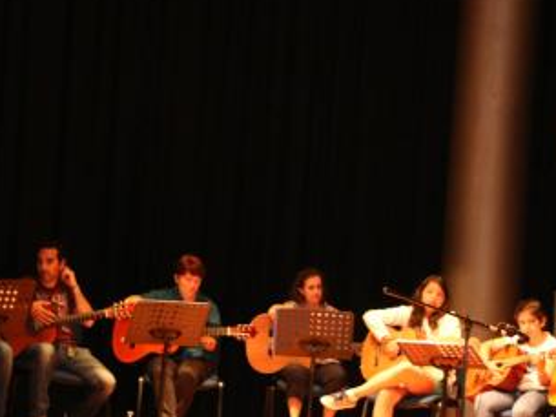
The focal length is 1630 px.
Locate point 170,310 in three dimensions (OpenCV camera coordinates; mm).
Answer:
(-640, 608, 9707)

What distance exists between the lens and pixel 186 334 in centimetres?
981

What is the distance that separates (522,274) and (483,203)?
1.77ft

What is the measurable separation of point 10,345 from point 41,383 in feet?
1.00

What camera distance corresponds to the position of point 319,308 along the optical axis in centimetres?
1002

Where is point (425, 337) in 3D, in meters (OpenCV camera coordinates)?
(0.90, 0.79, 9.95)

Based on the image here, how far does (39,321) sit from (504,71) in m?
3.37

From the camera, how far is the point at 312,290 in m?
10.4

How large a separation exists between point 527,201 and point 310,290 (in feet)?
5.12

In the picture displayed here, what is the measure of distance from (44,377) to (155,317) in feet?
2.95

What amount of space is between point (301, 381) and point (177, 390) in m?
0.80

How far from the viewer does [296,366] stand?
1048cm

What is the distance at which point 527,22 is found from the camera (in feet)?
34.7

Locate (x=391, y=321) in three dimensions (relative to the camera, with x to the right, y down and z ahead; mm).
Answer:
(717, 716, 10299)

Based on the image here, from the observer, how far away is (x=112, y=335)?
11.5 metres

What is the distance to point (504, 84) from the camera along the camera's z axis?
10.6 meters

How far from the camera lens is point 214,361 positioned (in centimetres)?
1062

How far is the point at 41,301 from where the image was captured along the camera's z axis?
10.2 meters
